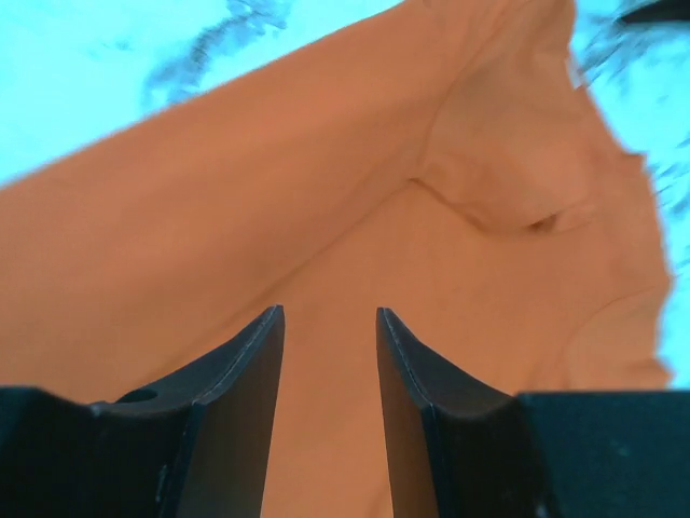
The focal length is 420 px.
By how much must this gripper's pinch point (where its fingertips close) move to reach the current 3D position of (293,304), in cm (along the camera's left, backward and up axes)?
(2.8, -11.8, -0.7)

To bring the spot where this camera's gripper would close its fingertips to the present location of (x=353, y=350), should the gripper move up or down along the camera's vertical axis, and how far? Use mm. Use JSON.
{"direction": "down", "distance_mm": 38}

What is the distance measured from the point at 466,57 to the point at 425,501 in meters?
0.34

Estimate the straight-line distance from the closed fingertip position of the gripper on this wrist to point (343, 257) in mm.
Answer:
134

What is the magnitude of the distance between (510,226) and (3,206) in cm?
32.8

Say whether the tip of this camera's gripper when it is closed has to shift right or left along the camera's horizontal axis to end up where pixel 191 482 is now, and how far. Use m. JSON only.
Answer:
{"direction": "left", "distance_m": 0.017}

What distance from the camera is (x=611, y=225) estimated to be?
37.6cm

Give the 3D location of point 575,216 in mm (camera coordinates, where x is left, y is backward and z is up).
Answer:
(-195, -360, 41)

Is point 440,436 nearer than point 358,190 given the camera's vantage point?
Yes

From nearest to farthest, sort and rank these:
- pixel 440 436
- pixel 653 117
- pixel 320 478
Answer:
1. pixel 440 436
2. pixel 320 478
3. pixel 653 117

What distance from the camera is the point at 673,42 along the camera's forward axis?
422mm

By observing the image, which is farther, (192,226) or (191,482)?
(192,226)

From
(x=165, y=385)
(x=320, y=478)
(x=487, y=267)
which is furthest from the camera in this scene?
(x=487, y=267)

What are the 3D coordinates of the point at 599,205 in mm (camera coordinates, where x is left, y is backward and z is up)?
(-224, -372, 52)

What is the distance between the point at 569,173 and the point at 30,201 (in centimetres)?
38.7

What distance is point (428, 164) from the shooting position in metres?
0.31

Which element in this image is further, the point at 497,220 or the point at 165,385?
the point at 497,220

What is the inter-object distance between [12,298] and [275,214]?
0.14 meters

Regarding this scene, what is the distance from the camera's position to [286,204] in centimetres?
26.8

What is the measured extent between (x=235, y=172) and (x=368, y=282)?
0.11 meters

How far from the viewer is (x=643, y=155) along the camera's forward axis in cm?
39.6

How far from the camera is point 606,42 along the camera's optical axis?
38.7cm

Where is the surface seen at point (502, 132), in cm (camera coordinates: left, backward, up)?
(-12.4, -33.6, 10.6)

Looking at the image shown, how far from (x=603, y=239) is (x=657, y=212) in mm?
80

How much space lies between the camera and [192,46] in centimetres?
25.3

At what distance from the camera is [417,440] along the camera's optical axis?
62 millimetres

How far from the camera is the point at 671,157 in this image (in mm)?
412
